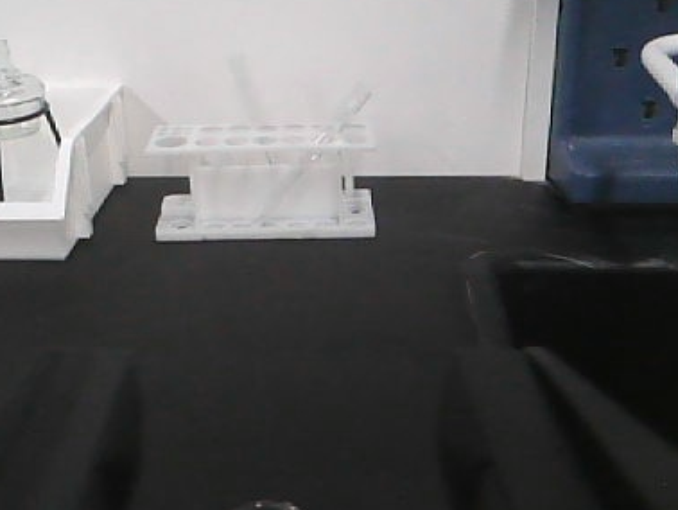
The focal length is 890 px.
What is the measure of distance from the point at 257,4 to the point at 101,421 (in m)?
0.872

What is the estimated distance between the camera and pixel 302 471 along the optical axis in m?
0.583

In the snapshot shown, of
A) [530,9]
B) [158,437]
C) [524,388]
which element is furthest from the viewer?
[530,9]

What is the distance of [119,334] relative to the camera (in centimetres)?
72.2

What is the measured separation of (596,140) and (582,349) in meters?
0.236

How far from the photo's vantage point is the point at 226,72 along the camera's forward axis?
3.158 ft

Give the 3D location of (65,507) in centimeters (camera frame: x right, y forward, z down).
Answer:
(-2.6, 8.8, 2.4)

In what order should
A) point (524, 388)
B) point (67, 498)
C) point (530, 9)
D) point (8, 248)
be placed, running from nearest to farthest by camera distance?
point (67, 498) → point (524, 388) → point (8, 248) → point (530, 9)

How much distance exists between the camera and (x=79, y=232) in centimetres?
86.6

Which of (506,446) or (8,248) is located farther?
(8,248)

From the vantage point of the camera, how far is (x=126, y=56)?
95.6cm

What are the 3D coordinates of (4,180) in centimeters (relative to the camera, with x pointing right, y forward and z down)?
(-32.9, 86.5, -7.3)

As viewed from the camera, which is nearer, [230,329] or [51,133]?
[230,329]

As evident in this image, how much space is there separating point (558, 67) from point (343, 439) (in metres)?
0.508

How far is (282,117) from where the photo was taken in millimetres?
986

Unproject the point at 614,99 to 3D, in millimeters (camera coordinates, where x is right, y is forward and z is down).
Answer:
(286, 943, -163)

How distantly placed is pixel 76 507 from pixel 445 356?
61.2 cm

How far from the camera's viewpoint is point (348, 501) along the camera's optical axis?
0.558m

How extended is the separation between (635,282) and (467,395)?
0.753 meters

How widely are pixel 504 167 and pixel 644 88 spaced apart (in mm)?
166

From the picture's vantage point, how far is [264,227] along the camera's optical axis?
87.9 cm

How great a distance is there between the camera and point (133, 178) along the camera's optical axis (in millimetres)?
1018
